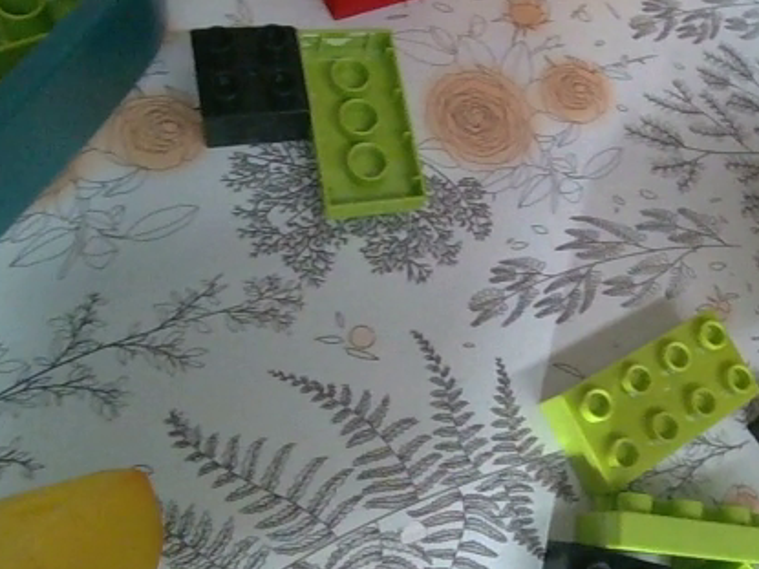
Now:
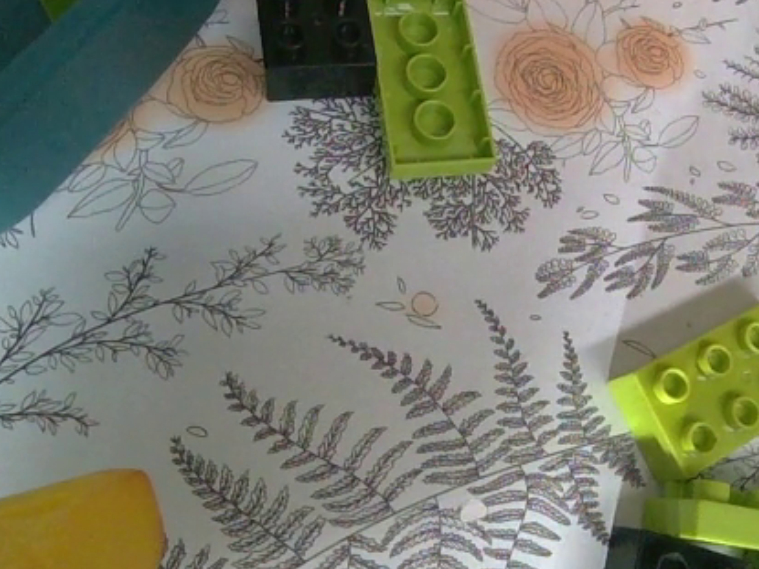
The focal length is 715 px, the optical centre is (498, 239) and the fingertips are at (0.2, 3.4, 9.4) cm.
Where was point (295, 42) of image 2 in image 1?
[230, 93]
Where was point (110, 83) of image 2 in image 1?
[50, 138]
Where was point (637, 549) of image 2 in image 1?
[566, 561]
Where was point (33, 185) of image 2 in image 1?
out of view
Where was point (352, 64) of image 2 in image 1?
[286, 112]
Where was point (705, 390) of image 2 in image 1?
[627, 408]
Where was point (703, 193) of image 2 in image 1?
[627, 220]
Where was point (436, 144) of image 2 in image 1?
[369, 185]
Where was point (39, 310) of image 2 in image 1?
out of view
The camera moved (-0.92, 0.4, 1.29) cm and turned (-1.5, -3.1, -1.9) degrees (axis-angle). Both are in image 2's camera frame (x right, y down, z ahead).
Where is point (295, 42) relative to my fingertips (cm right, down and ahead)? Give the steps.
Same point in image 1: (230, 93)
Lens distortion: small
Without the rotation = (230, 93) rotated by (1.5, 3.1, 1.9) degrees = (277, 68)
Shift in y = 68 - 42 = 26 px
Pixels from centre = 68 - 239 = -171 px
Depth = (focal length · move down - pixels from centre · move ahead) / shift = (715 · 0.4 - (-171) · 1.29) / 26 = (286 - (-220.59)) / 26 = 506.59 / 26 = 19.5 cm
Right of the camera = (x - centre x) · depth / focal length = (295 - 498) · 19.5 / 715 = -5.5 cm
Down from the camera = (y - centre y) · depth / focal length = (42 - 239) · 19.5 / 715 = -5.4 cm
From the fingertips = (right, down, depth) - fingertips = (-5.5, -5.4, 19.5) - (0.2, 3.4, 9.4) = (-5.7, -8.8, 10.1) cm
Between the fingers? no
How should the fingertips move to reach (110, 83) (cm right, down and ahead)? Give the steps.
Same point in image 1: (50, 138)
Lens distortion: small
Without the rotation = (50, 138) rotated by (1.5, 3.1, 1.9) degrees = (104, 109)
Shift in y = 109 - 83 = 26 px
Pixels from centre = 109 - 239 = -130 px
Depth = (focal length · move down - pixels from centre · move ahead) / shift = (715 · 0.4 - (-130) · 1.29) / 26 = (286 - (-167.7)) / 26 = 453.7 / 26 = 17.4 cm
Right of the camera = (x - centre x) · depth / focal length = (110 - 498) · 17.4 / 715 = -9.4 cm
Down from the camera = (y - centre y) · depth / focal length = (83 - 239) · 17.4 / 715 = -3.8 cm
From the fingertips = (right, down, depth) - fingertips = (-9.4, -3.8, 17.4) - (0.2, 3.4, 9.4) = (-9.6, -7.2, 8.0) cm
Between the fingers? no
